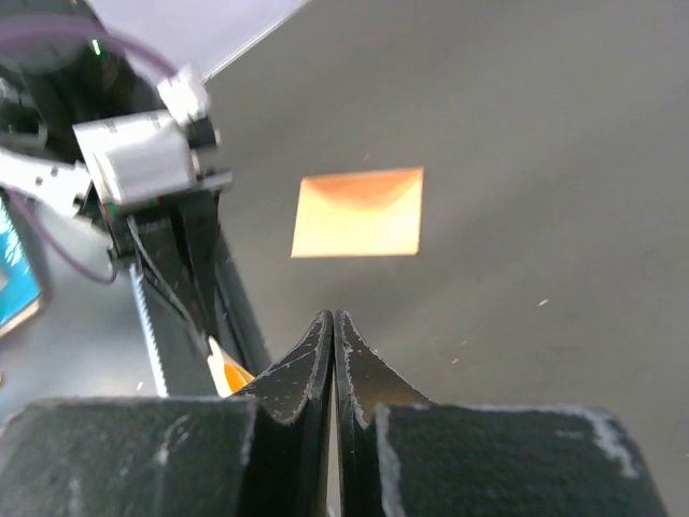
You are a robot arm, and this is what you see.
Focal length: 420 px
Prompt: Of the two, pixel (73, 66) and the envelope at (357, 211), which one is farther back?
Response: The more distant is the envelope at (357, 211).

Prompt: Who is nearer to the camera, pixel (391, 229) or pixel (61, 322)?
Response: Pixel (391, 229) is closer to the camera.

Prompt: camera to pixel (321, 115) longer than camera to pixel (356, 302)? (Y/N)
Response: Y

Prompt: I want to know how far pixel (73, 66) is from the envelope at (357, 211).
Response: approx 0.351 m

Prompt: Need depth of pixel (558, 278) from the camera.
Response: It's roughly 0.429 m from the lens.

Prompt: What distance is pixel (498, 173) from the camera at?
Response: Roughly 0.482 m.

